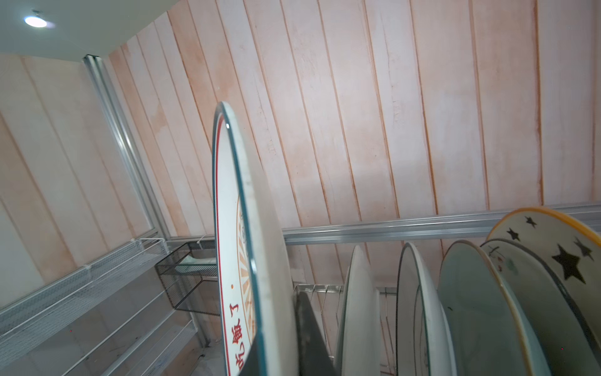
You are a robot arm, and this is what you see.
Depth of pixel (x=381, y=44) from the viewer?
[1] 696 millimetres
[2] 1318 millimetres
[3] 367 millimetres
[3]
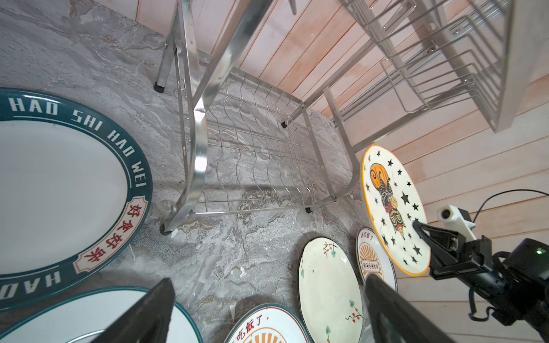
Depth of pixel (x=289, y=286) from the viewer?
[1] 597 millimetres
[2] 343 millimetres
[2]
